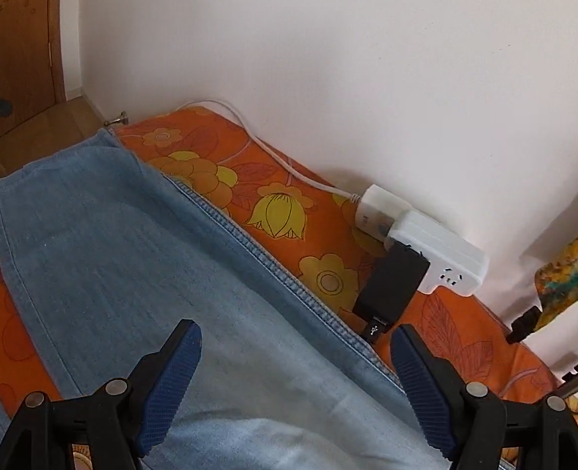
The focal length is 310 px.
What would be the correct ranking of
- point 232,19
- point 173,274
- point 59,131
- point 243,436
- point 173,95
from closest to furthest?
1. point 243,436
2. point 173,274
3. point 232,19
4. point 173,95
5. point 59,131

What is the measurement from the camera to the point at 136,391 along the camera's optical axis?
0.221 ft

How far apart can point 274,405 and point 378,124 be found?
0.278 m

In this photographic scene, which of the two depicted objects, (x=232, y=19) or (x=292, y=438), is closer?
(x=292, y=438)

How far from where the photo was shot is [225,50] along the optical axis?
395mm

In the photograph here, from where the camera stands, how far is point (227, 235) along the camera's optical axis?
27.5cm

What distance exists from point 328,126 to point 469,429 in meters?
0.341

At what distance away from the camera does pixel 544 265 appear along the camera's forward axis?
0.208 meters

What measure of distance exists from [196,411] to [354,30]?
1.175 ft

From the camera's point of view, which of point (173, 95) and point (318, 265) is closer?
point (318, 265)

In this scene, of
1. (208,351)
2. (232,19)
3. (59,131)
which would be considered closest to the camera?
(208,351)

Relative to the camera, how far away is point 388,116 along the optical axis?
0.286 metres

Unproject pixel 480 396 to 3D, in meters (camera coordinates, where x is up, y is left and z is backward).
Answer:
(-0.043, -0.052, -0.063)

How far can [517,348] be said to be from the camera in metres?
0.255

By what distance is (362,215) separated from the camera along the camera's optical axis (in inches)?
12.30

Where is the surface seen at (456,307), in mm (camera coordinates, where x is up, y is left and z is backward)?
(-74, -173, -277)

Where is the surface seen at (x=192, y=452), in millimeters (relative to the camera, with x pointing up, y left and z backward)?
(-139, 63, -154)

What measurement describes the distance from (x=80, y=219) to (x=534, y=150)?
1.433 feet

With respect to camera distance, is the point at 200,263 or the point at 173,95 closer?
the point at 200,263

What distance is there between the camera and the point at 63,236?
0.251m

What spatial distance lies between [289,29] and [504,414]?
39.0 cm

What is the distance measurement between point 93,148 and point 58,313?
0.242 metres

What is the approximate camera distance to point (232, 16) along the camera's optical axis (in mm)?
352
